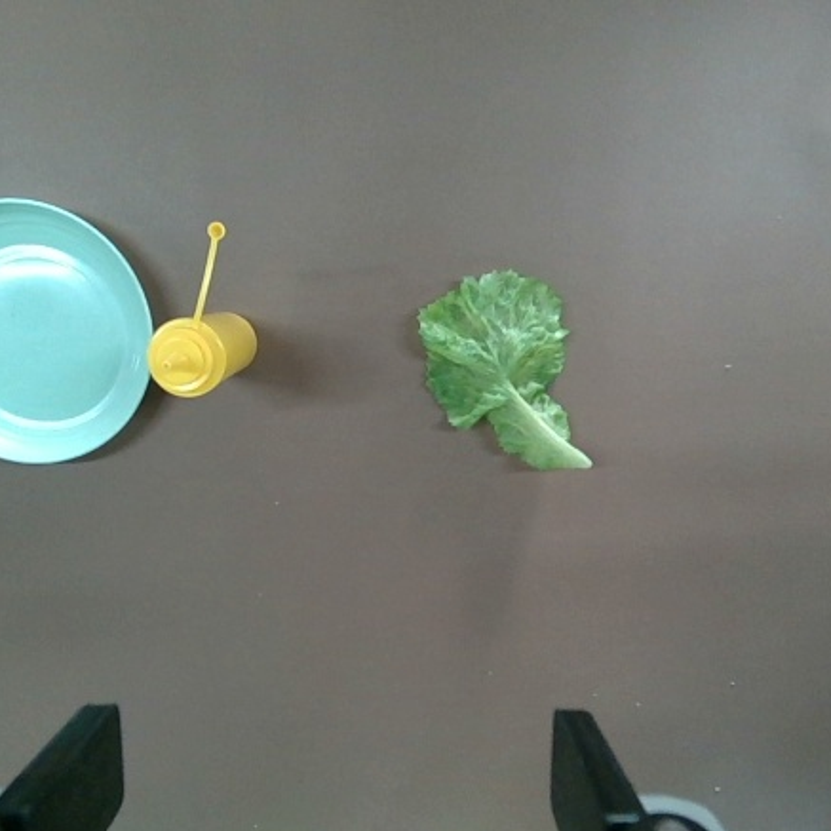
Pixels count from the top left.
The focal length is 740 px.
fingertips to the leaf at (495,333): Right 94 millimeters, up 109 millimeters and forward 416 millimeters
